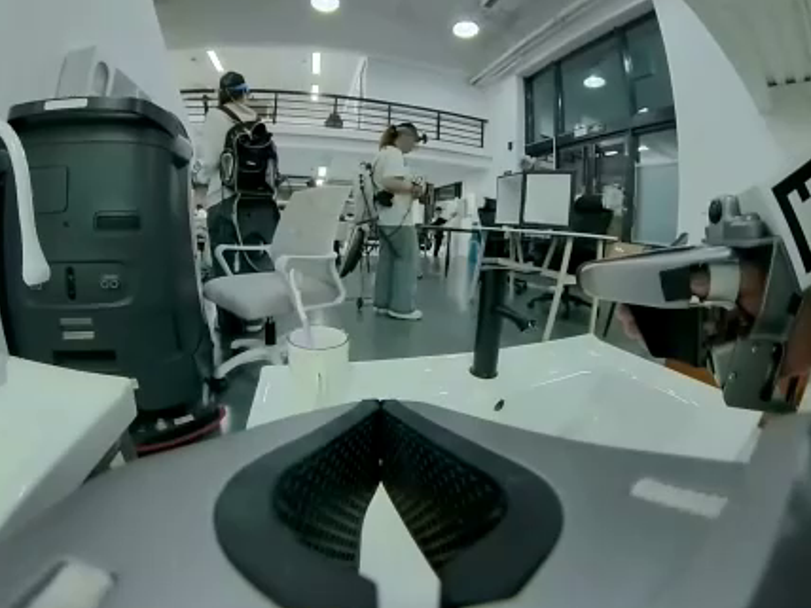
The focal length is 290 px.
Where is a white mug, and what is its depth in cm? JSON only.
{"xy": [319, 351], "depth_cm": 30.8}
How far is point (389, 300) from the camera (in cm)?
232.6
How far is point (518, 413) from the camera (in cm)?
33.2
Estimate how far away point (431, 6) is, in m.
4.342
